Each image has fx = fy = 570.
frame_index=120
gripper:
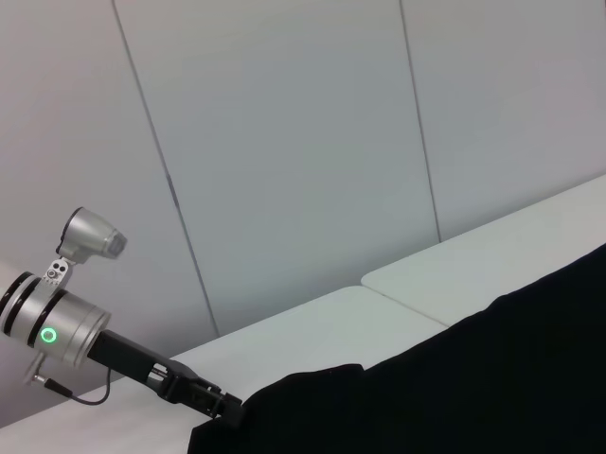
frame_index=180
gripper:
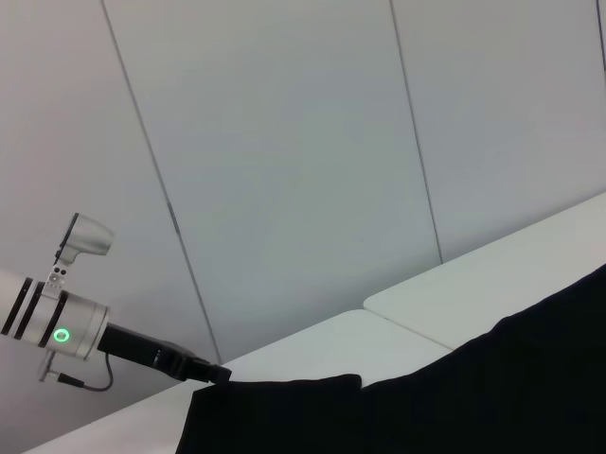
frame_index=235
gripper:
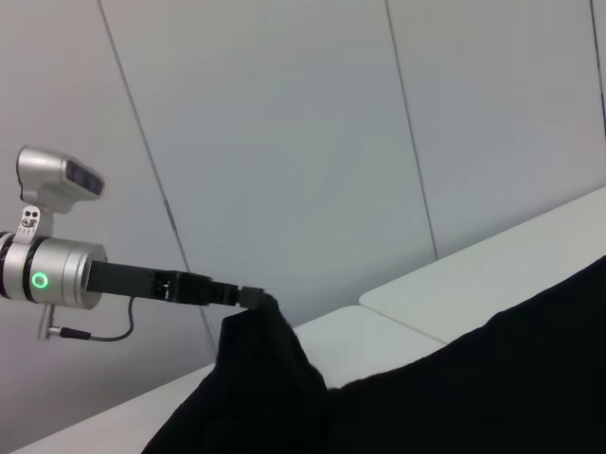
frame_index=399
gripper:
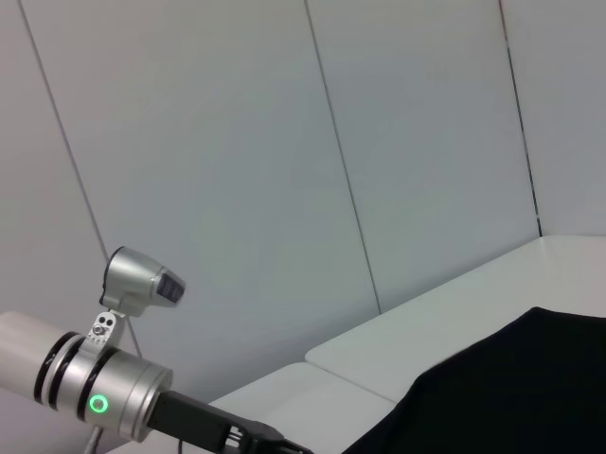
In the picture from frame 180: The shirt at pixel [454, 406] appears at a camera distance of 21.4 inches.
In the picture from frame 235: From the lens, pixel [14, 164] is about 28.2 inches away.
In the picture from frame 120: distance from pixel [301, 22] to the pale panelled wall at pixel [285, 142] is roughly 6.4 inches
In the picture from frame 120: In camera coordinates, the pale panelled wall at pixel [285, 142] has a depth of 32.3 inches.
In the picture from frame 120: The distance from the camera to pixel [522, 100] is 36.7 inches.
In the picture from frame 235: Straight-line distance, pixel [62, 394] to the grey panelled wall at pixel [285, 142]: 18.1 inches.
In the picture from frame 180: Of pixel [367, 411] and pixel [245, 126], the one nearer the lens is pixel [367, 411].
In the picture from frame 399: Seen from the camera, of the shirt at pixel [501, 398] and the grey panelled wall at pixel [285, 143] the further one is the grey panelled wall.
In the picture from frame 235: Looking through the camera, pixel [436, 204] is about 36.6 inches away.
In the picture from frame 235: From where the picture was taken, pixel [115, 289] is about 18.6 inches away.
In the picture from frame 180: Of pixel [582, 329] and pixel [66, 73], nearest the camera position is pixel [582, 329].
